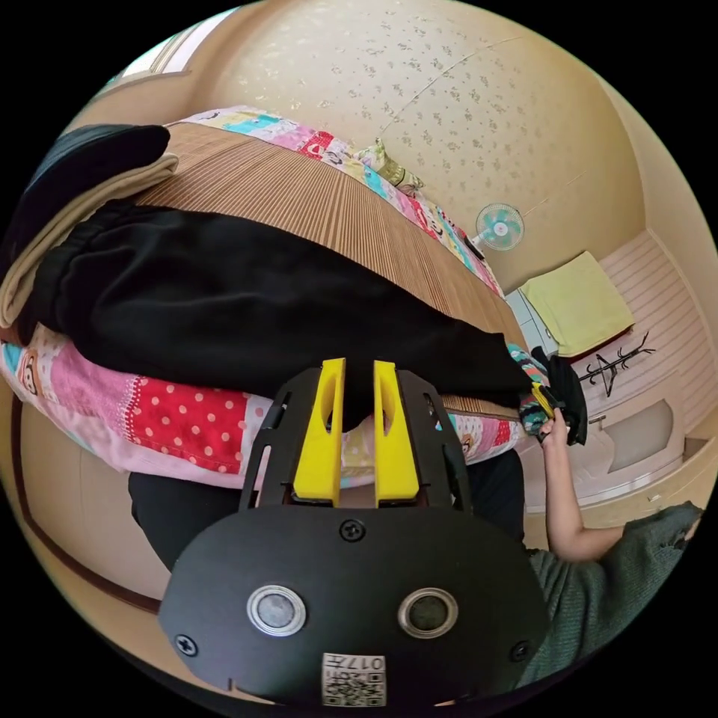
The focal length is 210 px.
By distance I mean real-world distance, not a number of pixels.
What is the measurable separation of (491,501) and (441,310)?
587mm

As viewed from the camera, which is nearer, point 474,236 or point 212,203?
point 212,203

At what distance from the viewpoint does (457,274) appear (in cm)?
80.1

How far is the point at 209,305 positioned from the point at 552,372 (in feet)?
3.67

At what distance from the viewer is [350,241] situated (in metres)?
0.42

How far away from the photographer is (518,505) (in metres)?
0.45

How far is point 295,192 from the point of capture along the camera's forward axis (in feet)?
1.26

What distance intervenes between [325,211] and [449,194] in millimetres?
1437

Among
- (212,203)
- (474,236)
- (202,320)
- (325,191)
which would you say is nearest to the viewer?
(202,320)

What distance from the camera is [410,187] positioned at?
3.291 ft

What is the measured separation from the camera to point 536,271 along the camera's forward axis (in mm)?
1704

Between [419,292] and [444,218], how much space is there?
1297 millimetres

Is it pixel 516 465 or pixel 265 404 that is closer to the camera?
pixel 265 404

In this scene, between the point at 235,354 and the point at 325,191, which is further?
the point at 325,191

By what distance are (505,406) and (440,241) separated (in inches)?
33.04

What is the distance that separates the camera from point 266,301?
0.20 meters

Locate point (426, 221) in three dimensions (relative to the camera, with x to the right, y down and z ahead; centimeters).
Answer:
(34.8, -77.9, 95.0)

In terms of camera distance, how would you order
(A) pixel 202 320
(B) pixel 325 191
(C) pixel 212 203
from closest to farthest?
(A) pixel 202 320
(C) pixel 212 203
(B) pixel 325 191

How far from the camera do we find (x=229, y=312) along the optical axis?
0.18m

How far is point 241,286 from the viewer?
201mm

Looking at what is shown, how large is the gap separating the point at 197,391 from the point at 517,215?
6.144ft

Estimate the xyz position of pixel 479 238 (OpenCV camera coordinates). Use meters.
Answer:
(0.924, -1.001, 1.325)

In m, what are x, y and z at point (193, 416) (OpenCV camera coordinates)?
(-0.157, 0.046, 0.156)
